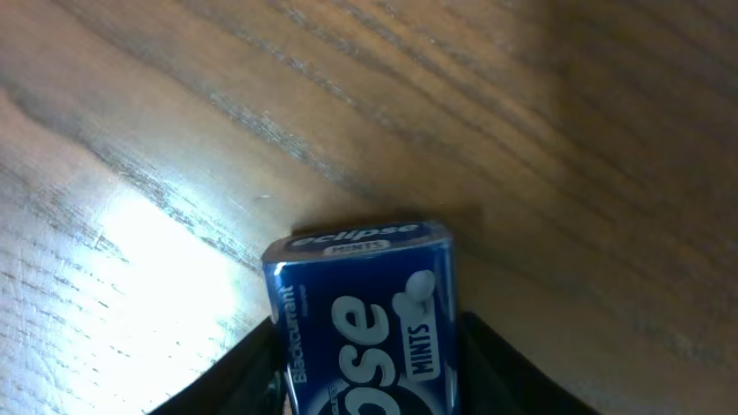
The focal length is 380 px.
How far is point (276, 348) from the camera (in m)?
0.084
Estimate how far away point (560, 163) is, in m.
0.094
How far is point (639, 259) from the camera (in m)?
0.099
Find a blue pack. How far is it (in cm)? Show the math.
Pixel: (362, 280)
Opposite edges: (275, 322), (455, 317)
Size in the image = sqrt((455 - 275)^2 + (322 - 317)^2) = 180 px
Real size ≈ 3.8 cm
Depth = focal length * real size / size in the image = 380 * 3.8 / 180 = 8.0 cm
